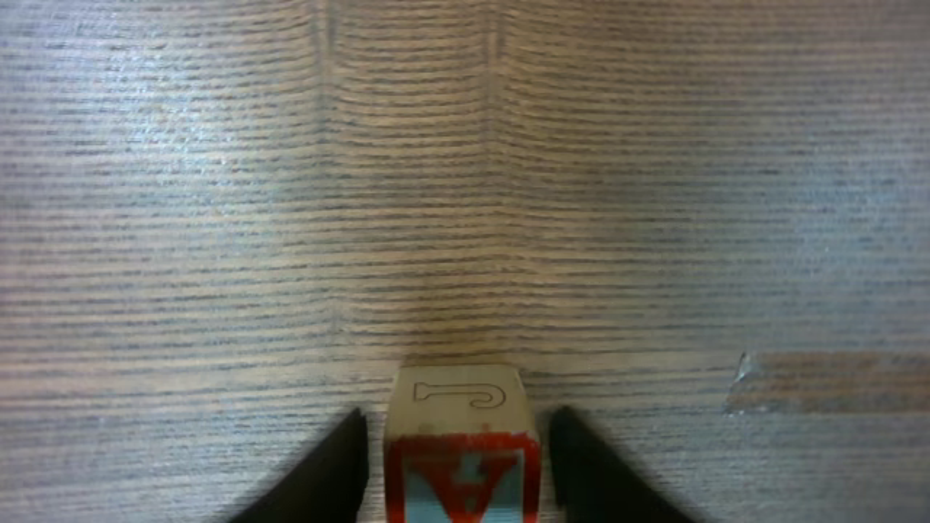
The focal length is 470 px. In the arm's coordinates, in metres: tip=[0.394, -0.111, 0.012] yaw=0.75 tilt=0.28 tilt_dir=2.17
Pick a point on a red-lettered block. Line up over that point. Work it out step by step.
Red-lettered block: pixel (459, 433)
Spot straight below the gripper: (462, 429)
Gap right in the picture ≈ -0.001 m
Gap up in the picture ≈ 0.004 m
Picture right, in the arm's axes = (cos(yaw), sin(yaw)) = (cos(0.75), sin(0.75)) = (0.732, 0.682)
Picture up, in the arm's axes = (-sin(yaw), cos(yaw)) = (-0.682, 0.732)
Move = gap right · picture right + gap up · picture up = -0.001 · (0.732, 0.682) + 0.004 · (-0.682, 0.732) = (-0.003, 0.002) m
Goal = tip + move = (0.394, -0.111) + (-0.003, 0.002) = (0.391, -0.109) m
Length of the move = √((-0.003)² + 0.002²) = 0.004 m
Already lined up (within 0.02 m)? 0.004 < 0.02, so yes
